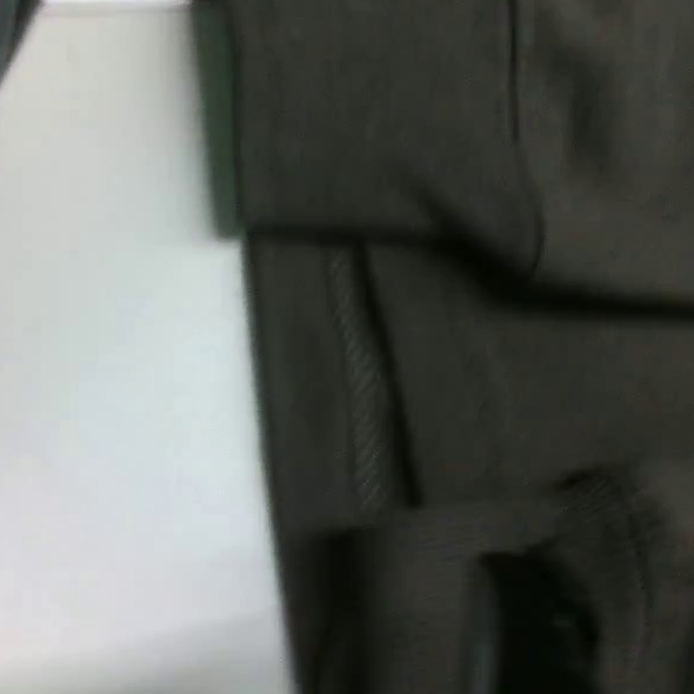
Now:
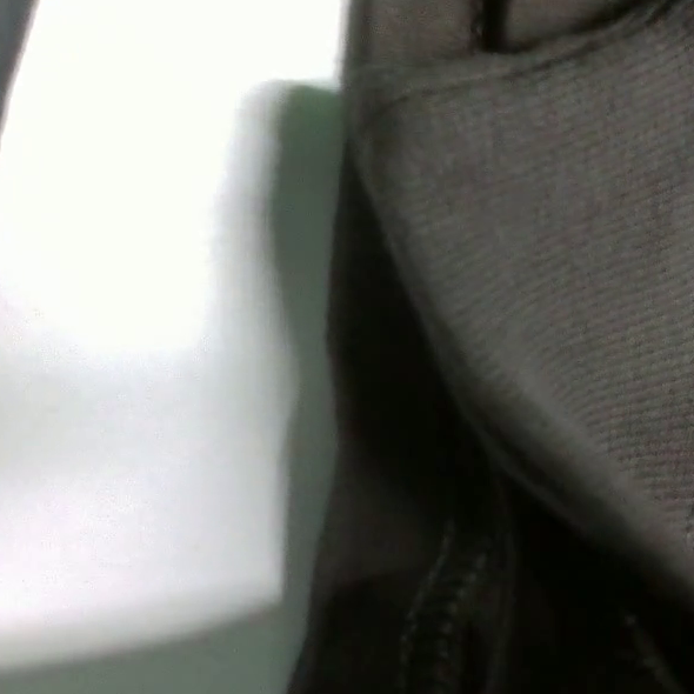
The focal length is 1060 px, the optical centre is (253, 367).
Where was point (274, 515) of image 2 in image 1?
[235, 356]
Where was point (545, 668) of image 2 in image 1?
on the gripper
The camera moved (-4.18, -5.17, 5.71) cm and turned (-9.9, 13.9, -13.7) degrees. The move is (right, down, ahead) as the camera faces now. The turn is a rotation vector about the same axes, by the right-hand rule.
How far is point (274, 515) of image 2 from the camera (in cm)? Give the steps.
Match in image 1: (235, 356)
Lens distortion: small
Corrected for the turn = (235, 356) rotated by (9.9, -13.9, 13.7) degrees = (-3, 132)
Shift in y = 132 - 515 = -383 px
Pixels from centre = 132 - 367 = -235 px
Depth = (focal length * move down - pixels from centre * move ahead) / shift = (1060 * (-5.17) - (-235) * 5.71) / (-383) = (-5480.2 - (-1341.85)) / (-383) = -4138.35 / (-383) = 10.8 cm
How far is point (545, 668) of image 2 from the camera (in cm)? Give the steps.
Match in image 1: it moves with the camera, so can't triangulate
Depth: about 10.0 cm
